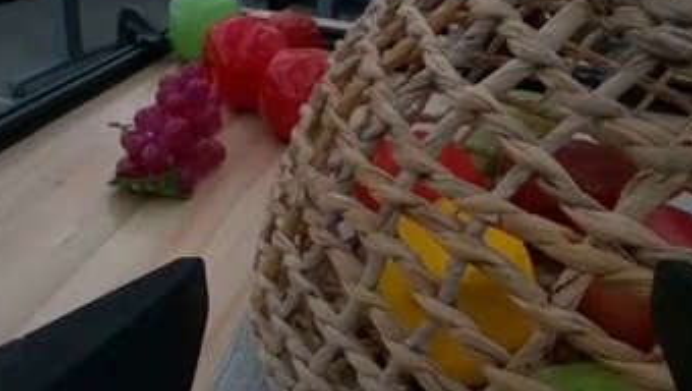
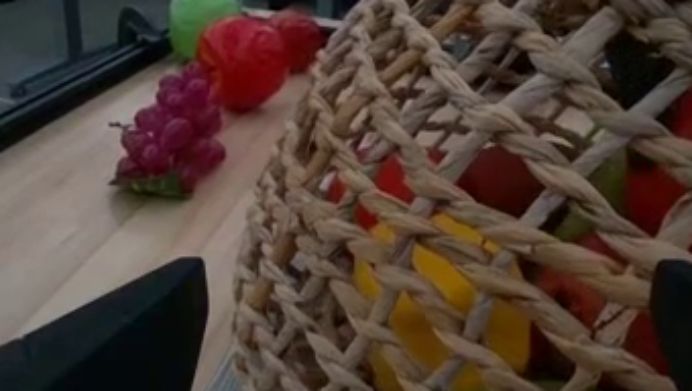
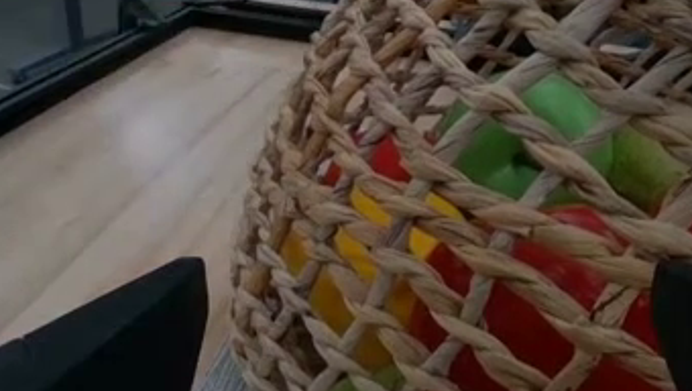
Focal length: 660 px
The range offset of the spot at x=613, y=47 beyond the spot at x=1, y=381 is seven centimetres.
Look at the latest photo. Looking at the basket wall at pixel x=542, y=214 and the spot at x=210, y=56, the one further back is the spot at x=210, y=56.
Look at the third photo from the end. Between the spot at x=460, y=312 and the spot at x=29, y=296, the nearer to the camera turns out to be the spot at x=460, y=312.
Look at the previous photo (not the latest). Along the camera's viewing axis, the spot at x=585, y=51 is fifteen centimetres out.
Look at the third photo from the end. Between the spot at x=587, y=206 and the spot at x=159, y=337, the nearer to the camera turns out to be the spot at x=159, y=337.
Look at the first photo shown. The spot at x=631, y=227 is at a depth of fourteen centimetres.
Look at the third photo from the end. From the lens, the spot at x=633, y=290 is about fourteen centimetres away.
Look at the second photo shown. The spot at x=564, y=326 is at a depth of fourteen centimetres.
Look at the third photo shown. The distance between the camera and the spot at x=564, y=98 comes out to fourteen centimetres.
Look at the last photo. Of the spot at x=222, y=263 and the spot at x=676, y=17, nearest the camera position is the spot at x=676, y=17.
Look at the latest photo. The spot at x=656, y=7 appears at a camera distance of twelve centimetres.
